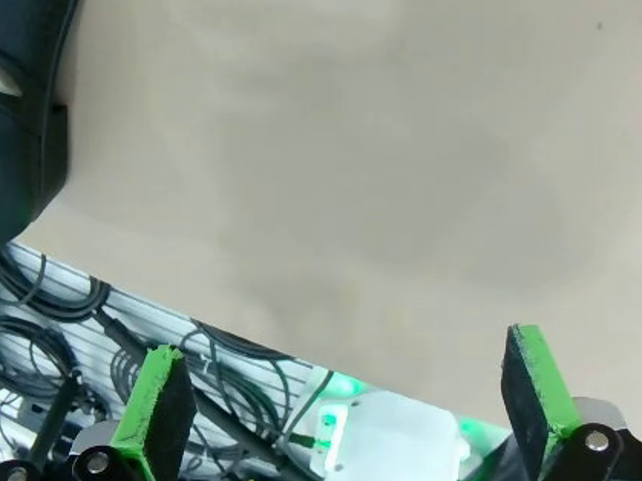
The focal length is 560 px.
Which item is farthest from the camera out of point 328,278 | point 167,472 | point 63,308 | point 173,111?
point 63,308

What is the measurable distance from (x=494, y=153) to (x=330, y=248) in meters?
0.109

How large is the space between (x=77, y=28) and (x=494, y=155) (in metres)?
0.231

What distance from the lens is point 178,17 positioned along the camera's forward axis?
0.837 feet

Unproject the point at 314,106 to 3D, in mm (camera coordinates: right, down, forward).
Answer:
(-3, -66, 270)

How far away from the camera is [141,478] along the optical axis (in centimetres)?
9.8

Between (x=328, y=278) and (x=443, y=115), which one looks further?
(x=328, y=278)

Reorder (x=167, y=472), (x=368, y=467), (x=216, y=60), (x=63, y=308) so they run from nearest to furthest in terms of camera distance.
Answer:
(x=167, y=472) < (x=216, y=60) < (x=368, y=467) < (x=63, y=308)

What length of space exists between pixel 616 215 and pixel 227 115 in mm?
213

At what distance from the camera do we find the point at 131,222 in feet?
1.119

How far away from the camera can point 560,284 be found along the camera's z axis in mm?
300

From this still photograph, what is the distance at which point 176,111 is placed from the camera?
28.7cm

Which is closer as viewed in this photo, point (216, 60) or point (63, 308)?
point (216, 60)

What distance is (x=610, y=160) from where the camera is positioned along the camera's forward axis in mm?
249

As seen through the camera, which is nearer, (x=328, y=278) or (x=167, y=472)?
(x=167, y=472)

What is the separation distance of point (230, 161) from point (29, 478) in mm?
230

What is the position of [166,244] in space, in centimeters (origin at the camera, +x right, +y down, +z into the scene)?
(-9.9, 0.3, 34.5)

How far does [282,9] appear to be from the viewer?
0.243m

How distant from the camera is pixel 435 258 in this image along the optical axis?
30.8 cm

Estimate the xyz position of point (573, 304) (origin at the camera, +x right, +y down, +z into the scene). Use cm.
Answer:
(15.0, 3.9, 30.6)

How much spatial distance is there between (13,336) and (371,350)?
1.941ft

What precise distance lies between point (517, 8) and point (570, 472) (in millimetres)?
202

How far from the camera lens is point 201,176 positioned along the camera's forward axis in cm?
30.9
